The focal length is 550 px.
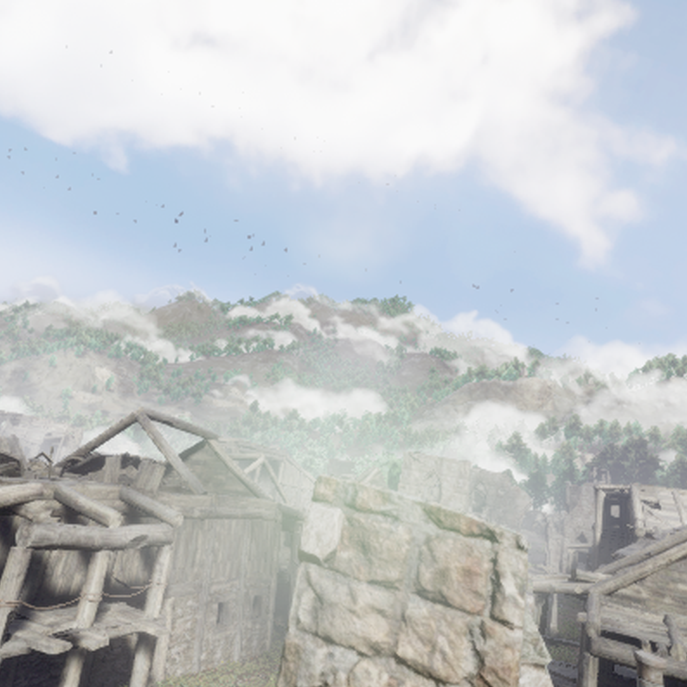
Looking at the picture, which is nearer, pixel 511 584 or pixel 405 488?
pixel 511 584

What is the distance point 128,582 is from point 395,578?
56.7 feet

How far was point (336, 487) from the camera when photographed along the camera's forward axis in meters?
3.53

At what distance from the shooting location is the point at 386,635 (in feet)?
10.4

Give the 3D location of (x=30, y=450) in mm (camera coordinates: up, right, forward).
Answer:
(-13891, -40540, 73412)

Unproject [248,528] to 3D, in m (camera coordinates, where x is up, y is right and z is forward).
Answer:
(-7.63, -3.91, 23.57)

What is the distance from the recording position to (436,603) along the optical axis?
3143 mm

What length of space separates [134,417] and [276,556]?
8.74 metres

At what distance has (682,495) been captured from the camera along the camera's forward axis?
37.8m

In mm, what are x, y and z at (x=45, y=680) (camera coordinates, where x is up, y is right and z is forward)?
(-8839, -7804, 15349)

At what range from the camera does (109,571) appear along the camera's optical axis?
17114mm

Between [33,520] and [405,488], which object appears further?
[405,488]

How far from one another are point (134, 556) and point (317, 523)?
55.5ft

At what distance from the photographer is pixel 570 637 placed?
41.2m

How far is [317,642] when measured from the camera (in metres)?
3.30

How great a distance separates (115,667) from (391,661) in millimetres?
17646

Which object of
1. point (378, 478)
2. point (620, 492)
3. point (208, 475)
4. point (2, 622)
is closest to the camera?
point (2, 622)

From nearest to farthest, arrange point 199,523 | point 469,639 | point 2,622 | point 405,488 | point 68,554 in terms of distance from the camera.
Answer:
1. point 469,639
2. point 2,622
3. point 68,554
4. point 199,523
5. point 405,488

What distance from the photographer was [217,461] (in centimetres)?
2785

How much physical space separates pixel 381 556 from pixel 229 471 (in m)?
25.2

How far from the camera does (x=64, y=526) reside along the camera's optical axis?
44.2 feet

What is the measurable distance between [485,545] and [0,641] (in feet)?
41.8

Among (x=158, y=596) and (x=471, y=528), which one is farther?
(x=158, y=596)
